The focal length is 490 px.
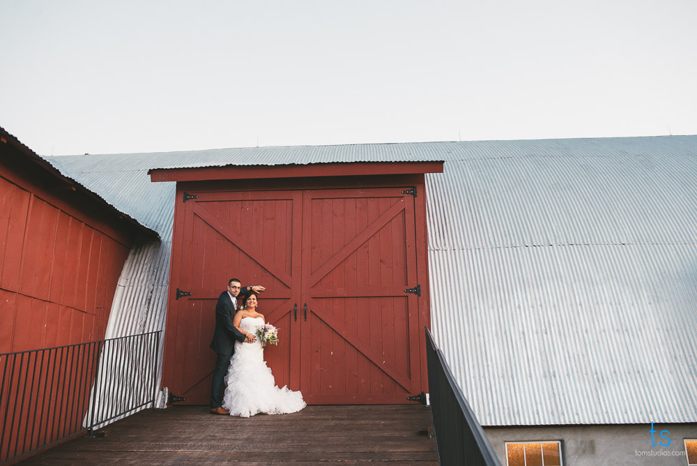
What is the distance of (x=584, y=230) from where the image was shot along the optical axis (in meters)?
9.70

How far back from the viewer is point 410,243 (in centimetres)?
827

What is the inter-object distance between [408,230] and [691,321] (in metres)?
5.00

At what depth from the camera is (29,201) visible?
6703 millimetres

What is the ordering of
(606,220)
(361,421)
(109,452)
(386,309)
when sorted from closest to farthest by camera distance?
(109,452)
(361,421)
(386,309)
(606,220)

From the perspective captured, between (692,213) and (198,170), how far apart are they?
9.90 m

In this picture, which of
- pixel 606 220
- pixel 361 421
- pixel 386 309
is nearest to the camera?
pixel 361 421

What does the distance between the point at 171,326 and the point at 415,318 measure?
409 cm

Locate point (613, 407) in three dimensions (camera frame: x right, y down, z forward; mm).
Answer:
(4011, 2637, 7402)

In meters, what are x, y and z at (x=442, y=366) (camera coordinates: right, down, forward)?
(0.84, 1.20, 4.38)

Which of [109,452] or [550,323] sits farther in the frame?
[550,323]

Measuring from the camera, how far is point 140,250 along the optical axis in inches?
387

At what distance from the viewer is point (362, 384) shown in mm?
7832

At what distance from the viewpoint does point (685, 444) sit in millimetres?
7340

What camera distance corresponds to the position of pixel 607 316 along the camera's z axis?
837 centimetres

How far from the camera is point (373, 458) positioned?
5.19 meters

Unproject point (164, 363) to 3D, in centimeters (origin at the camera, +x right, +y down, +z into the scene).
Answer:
(-304, 215, 808)

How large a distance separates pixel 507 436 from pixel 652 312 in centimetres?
344

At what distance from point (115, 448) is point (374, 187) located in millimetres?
5415

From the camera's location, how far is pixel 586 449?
7.32 m

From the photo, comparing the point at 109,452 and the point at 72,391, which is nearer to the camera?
the point at 109,452

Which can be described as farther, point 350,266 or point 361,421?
point 350,266

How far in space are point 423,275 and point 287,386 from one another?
287 cm
